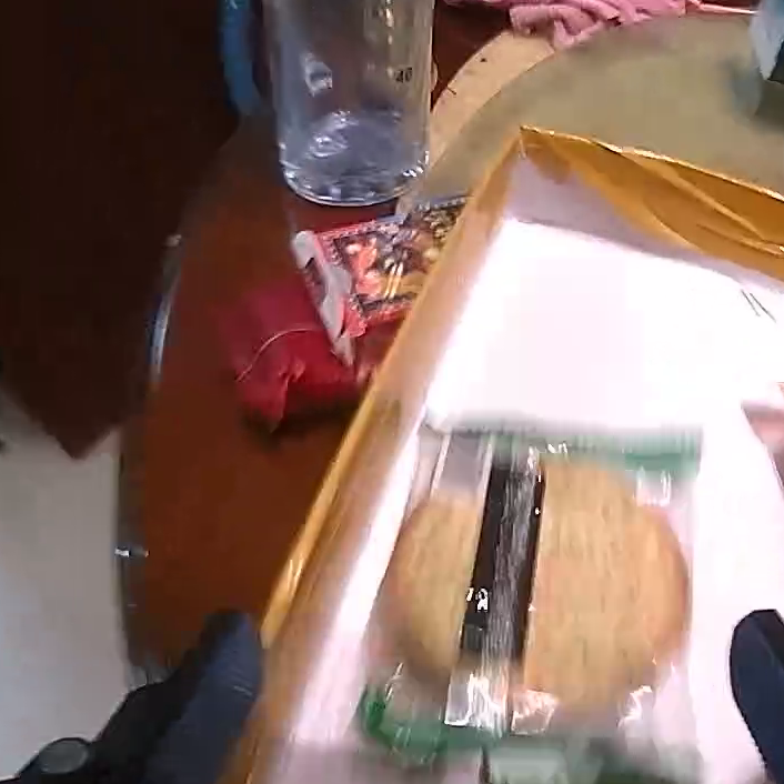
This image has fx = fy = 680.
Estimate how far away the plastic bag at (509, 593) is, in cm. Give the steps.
Physical size ≈ 7.8 cm
Opposite edges: (382, 586), (689, 603)
Size in pixels = √((689 - 382)² + (603 - 586)²) = 307 px
Depth = focal length · physical size / size in pixels = 680 · 7.8 / 307 = 17.3 cm
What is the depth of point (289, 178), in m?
0.31
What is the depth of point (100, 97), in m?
0.79
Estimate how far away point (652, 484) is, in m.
0.19
